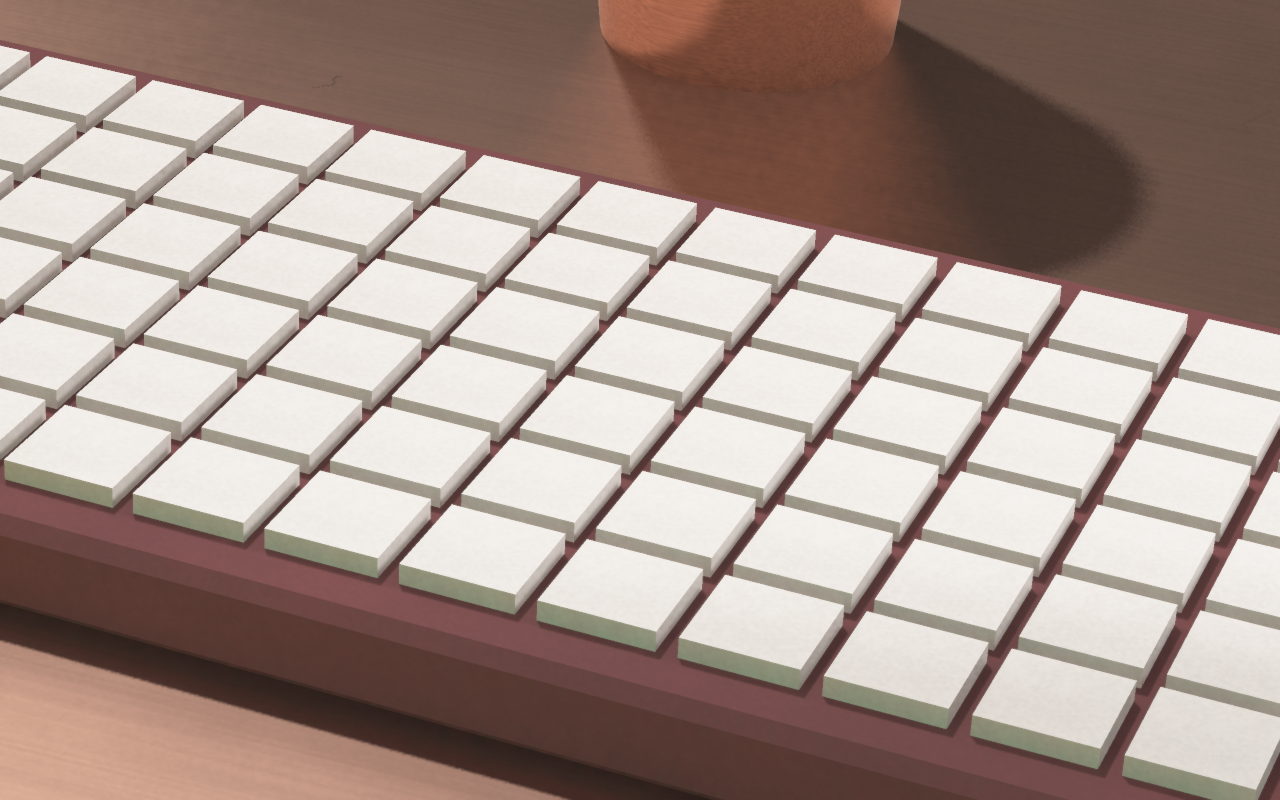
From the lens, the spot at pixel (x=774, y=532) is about 0.496 m away.
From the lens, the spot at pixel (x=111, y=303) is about 0.540 m away.
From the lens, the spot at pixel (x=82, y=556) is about 0.492 m away.
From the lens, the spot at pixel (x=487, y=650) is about 0.475 m away.
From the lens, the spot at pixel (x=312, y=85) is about 0.644 m away.
